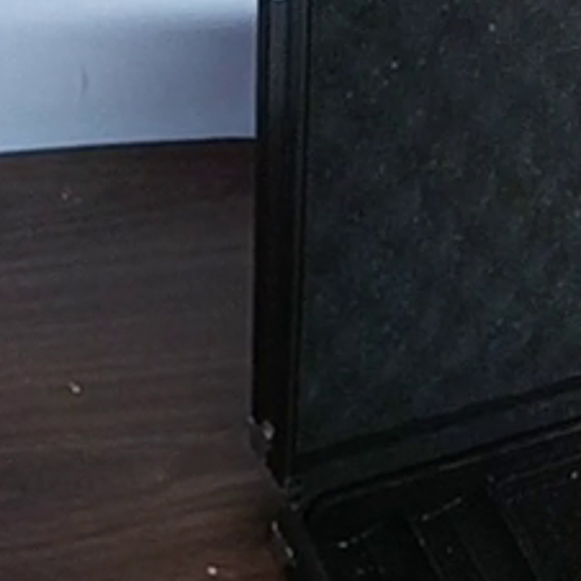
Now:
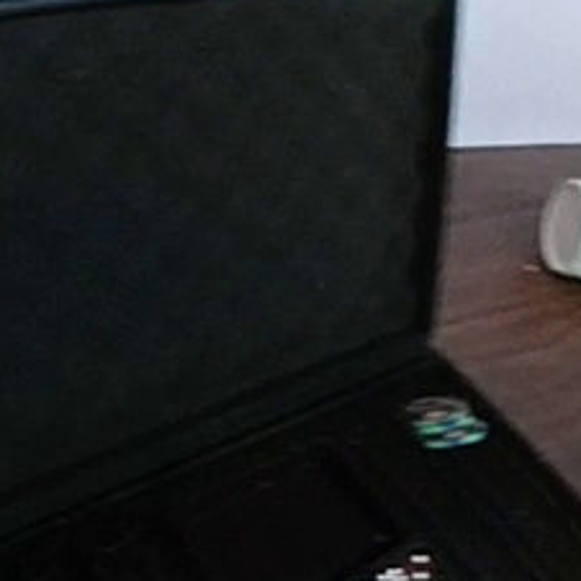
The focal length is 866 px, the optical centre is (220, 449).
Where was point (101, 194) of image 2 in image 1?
[490, 155]
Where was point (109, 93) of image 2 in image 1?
[514, 55]
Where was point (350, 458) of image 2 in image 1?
out of view
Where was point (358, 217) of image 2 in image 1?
out of view
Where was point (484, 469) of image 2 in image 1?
out of view
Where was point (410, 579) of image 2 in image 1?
out of view
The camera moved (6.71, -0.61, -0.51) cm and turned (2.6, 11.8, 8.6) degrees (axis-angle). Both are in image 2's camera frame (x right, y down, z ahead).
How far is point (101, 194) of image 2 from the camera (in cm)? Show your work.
Same point in image 1: (490, 155)
Lens distortion: too large to triangulate
Estimated depth ≈ 32.5 cm
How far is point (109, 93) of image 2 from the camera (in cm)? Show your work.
Same point in image 1: (514, 55)
Lens distortion: too large to triangulate
Estimated depth ≈ 30.6 cm
